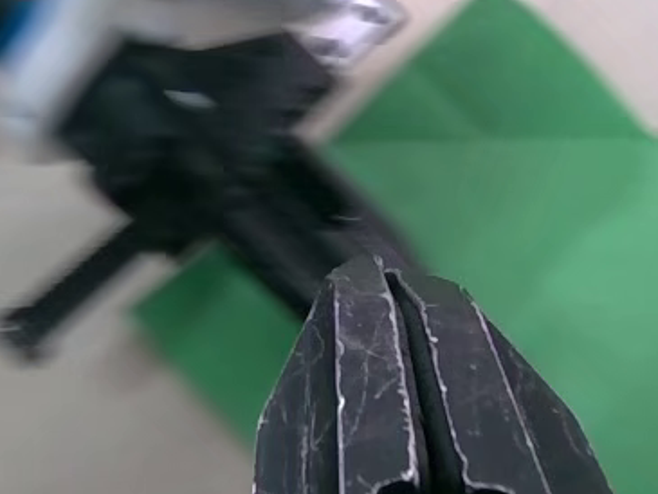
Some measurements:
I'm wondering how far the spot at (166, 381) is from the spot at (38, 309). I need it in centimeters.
4.6 cm.

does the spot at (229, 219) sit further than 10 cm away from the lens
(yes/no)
Yes.

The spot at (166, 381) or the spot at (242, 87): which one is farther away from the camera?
The spot at (166, 381).

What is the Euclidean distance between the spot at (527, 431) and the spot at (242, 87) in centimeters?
9.3 cm.

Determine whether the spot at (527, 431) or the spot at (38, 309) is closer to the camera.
The spot at (527, 431).

